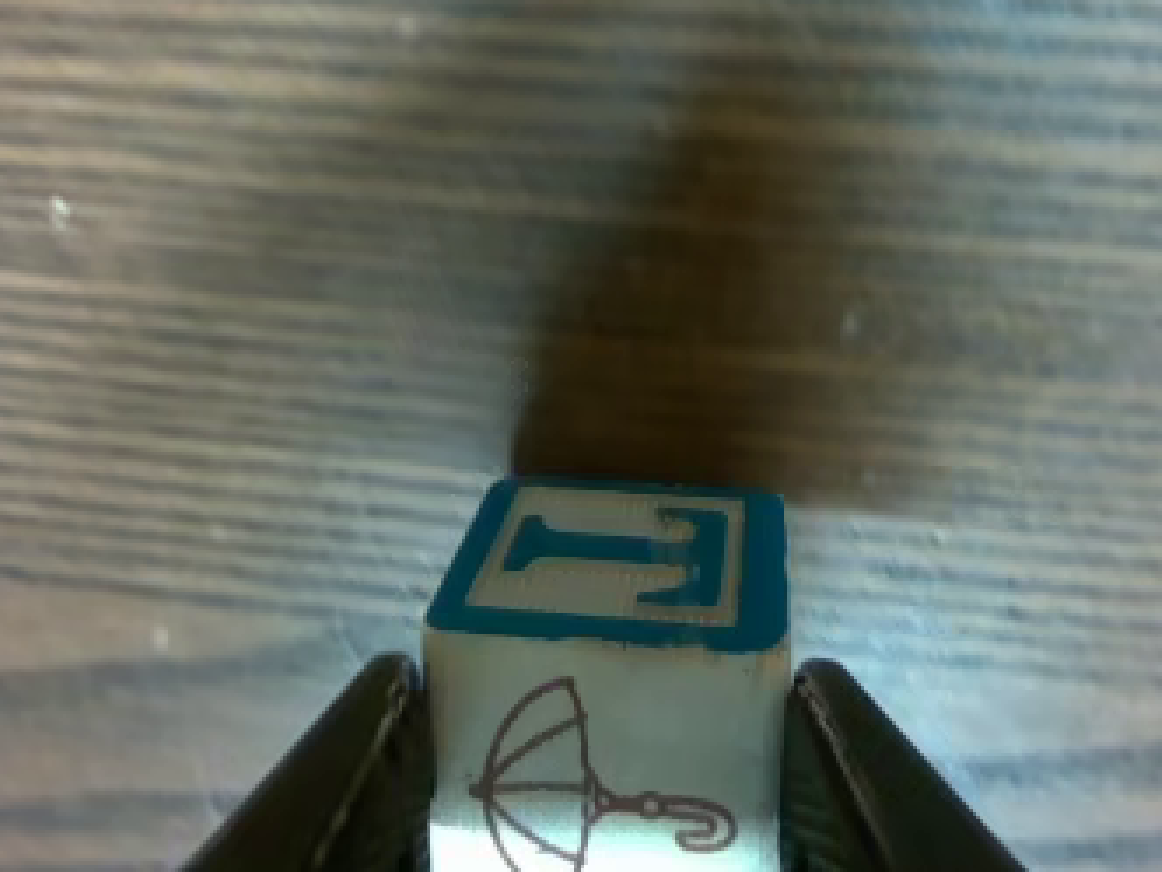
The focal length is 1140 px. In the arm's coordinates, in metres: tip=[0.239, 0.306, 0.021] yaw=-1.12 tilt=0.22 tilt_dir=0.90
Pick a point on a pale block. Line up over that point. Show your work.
Pale block: pixel (603, 642)
Going straight down, the gripper lands at: (603, 724)
Offset right in the picture ≈ 0.000 m
Offset up in the picture ≈ 0.012 m
Picture right, in the arm's axes = (cos(yaw), sin(yaw)) = (cos(-1.12), sin(-1.12)) = (0.436, -0.900)
Picture up, in the arm's axes = (-sin(yaw), cos(yaw)) = (0.900, 0.436)
Move = offset right · picture right + offset up · picture up = 0.000 · (0.436, -0.900) + 0.012 · (0.900, 0.436) = (0.011, 0.005) m
Goal = tip + move = (0.239, 0.306) + (0.011, 0.005) = (0.250, 0.311) m
Distance to move = √(0.011² + 0.005²) = 0.012 m
Lined up already (within 0.02 m)? 0.012 < 0.02, so yes
